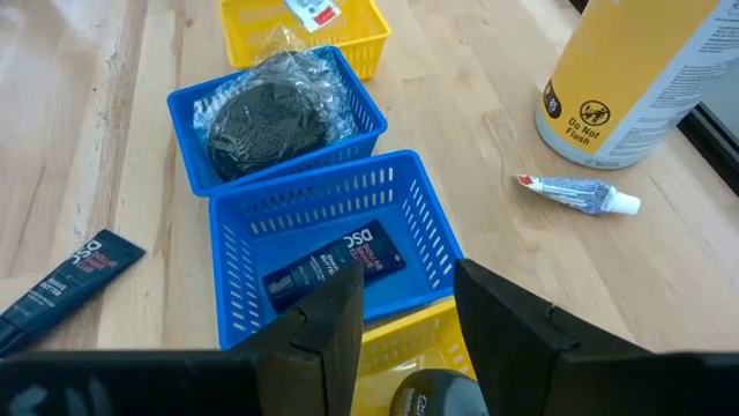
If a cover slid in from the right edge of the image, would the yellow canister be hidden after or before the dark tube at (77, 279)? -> before
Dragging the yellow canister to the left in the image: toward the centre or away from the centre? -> toward the centre
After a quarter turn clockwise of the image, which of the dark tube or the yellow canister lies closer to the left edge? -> the dark tube
